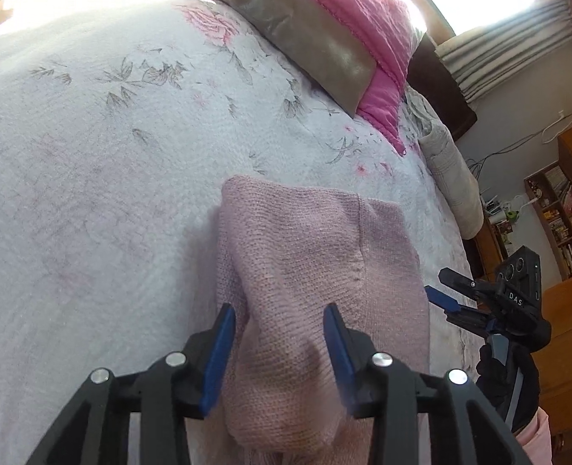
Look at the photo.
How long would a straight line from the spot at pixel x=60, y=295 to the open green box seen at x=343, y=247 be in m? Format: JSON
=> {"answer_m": null}
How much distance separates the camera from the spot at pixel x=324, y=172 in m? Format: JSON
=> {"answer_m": 0.34}
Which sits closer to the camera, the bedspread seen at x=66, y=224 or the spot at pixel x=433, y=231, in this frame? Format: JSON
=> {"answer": "bedspread seen at x=66, y=224"}
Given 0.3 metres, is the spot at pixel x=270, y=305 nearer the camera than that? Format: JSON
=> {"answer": true}
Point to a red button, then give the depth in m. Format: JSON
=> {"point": null, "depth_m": null}
